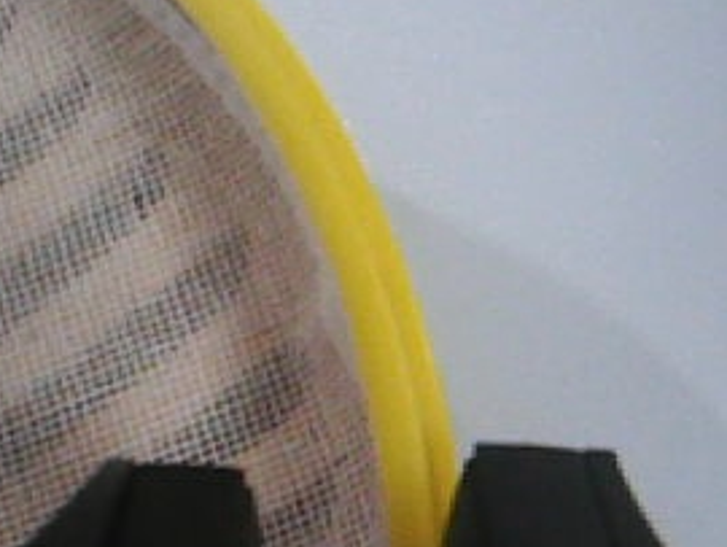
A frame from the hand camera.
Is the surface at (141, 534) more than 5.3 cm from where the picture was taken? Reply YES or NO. YES
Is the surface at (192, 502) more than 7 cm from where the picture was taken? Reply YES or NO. YES
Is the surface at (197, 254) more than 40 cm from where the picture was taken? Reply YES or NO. NO
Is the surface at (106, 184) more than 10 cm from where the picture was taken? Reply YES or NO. YES
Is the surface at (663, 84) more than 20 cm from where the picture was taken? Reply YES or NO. YES
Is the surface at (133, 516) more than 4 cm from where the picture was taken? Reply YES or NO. YES
